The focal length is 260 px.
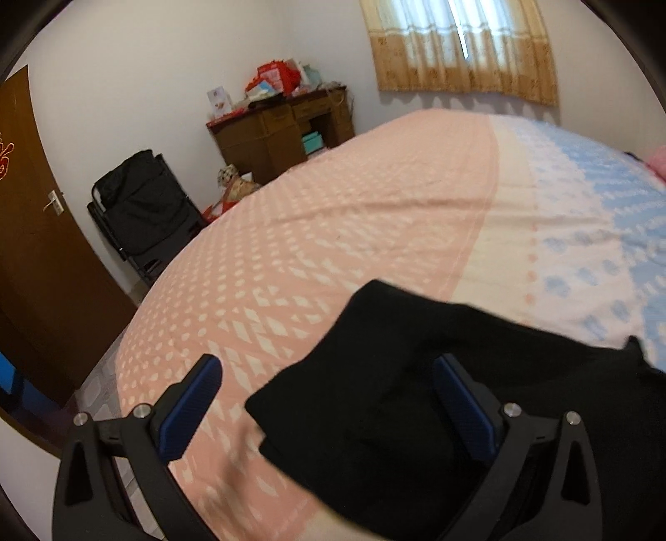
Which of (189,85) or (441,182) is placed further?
(189,85)

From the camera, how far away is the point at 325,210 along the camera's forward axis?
0.993ft

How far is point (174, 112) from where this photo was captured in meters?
1.274

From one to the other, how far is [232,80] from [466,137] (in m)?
1.968

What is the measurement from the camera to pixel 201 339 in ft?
0.636

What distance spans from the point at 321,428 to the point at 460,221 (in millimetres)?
250

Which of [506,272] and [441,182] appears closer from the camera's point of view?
[506,272]

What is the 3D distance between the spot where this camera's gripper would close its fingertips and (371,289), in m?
0.057

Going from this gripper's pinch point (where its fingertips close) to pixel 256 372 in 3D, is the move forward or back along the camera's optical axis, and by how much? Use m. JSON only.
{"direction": "forward", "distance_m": 0.030}

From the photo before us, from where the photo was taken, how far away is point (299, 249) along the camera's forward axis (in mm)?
257

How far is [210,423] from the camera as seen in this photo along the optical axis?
136 mm

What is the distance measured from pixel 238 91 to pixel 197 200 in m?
1.002

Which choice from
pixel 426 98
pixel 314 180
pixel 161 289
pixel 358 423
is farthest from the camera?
pixel 426 98

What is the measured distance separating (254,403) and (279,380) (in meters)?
0.019

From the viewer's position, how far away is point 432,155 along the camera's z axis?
42.6cm

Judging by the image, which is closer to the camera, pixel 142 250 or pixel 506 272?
pixel 506 272

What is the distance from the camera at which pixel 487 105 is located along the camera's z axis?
133.6cm

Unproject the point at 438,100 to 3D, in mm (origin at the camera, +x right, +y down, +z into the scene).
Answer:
(937, -1521, 1544)

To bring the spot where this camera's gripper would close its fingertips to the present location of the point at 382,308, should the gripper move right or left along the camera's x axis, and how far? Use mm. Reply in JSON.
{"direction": "right", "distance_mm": 36}

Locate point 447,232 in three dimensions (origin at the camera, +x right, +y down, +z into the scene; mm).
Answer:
(126, -53, 238)

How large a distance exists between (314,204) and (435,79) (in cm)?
203.8

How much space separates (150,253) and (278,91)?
156.7 cm

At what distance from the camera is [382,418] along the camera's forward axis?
0.107 metres

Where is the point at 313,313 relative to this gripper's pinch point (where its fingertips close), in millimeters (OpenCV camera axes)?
(-8, -13, 60)

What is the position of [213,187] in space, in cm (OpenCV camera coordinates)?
(-87.7, -75.5, 176.3)

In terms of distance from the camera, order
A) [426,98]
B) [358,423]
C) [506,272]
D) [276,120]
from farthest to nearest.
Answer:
[426,98] → [276,120] → [506,272] → [358,423]

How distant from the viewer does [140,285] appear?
143.9 centimetres
